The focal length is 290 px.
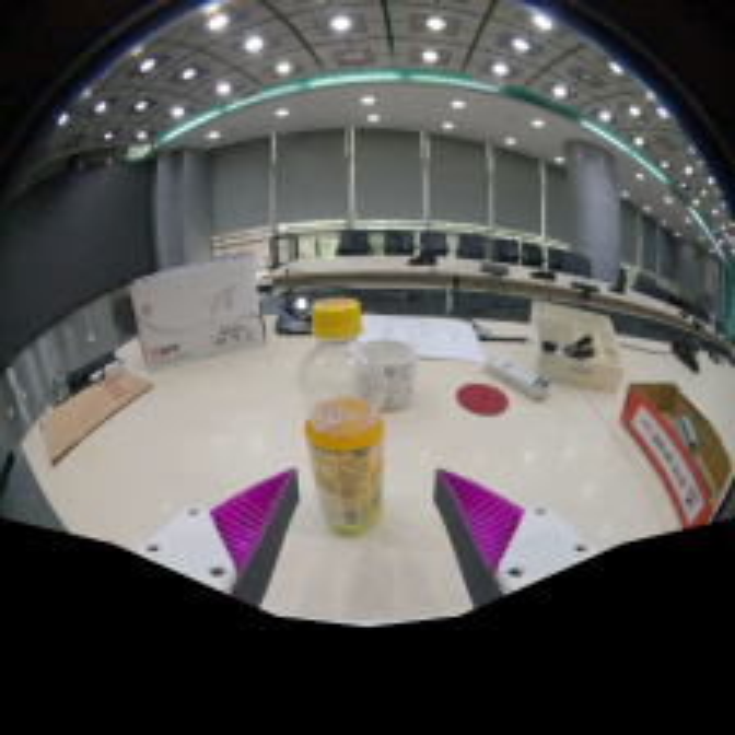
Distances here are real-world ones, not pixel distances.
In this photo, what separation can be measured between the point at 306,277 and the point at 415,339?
1.345 meters

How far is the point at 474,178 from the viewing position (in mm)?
4384

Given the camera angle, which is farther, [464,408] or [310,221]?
[310,221]

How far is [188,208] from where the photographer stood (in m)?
3.526

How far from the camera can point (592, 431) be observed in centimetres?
34.1

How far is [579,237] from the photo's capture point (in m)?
3.172

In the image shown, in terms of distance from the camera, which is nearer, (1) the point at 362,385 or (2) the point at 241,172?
(1) the point at 362,385

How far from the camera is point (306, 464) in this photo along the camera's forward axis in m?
0.331

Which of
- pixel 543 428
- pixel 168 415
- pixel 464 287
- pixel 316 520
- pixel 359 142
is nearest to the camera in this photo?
pixel 316 520

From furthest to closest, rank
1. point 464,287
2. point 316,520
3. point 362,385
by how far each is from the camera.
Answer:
point 464,287
point 316,520
point 362,385

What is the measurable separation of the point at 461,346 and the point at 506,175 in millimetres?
5926

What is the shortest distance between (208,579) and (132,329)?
438.2cm

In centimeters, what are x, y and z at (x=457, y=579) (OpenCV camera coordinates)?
(7.9, 18.7, 19.0)

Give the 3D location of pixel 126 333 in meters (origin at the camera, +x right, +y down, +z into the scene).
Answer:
(-3.434, -0.476, 2.928)

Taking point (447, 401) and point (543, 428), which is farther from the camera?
point (447, 401)

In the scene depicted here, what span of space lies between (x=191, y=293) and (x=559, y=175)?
7.280 m

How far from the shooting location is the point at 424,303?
210.0 centimetres

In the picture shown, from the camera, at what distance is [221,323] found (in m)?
0.590

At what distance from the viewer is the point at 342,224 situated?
4709mm

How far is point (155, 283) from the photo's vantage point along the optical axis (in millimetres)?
478

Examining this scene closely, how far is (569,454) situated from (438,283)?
1.600m

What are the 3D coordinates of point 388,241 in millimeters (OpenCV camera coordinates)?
(349, -2098, 4478)

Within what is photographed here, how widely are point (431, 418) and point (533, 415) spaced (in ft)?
0.558
